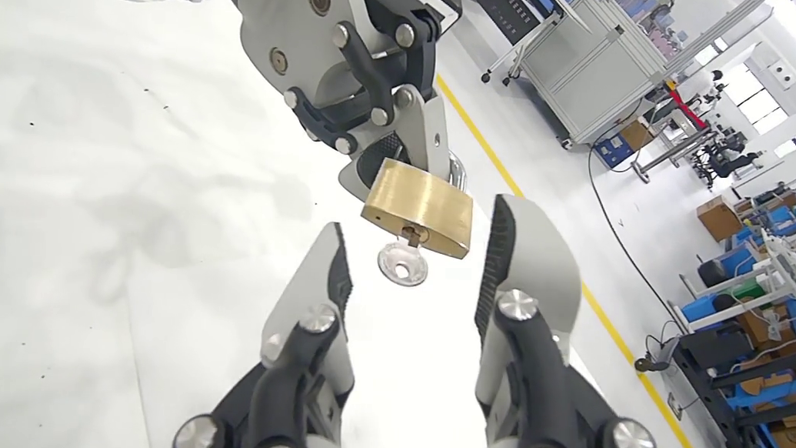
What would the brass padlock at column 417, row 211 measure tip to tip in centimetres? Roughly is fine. It comes to about 5 centimeters.
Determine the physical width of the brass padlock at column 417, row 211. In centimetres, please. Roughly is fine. The brass padlock at column 417, row 211: about 3 centimeters.
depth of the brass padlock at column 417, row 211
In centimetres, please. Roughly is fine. 15 centimeters, roughly.
